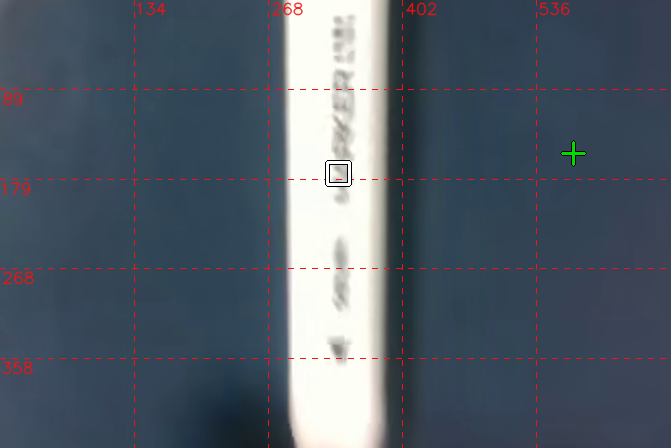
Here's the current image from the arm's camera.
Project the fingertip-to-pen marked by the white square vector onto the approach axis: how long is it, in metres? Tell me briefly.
Close to 0.051 meters.

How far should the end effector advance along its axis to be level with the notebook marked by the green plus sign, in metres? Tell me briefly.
About 0.069 meters along the axis.

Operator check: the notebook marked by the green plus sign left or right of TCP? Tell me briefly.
Confirmed: right.

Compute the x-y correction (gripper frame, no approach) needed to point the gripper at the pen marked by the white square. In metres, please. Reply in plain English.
0.006 meters right and 0.014 meters up to line up with the pen marked by the white square.

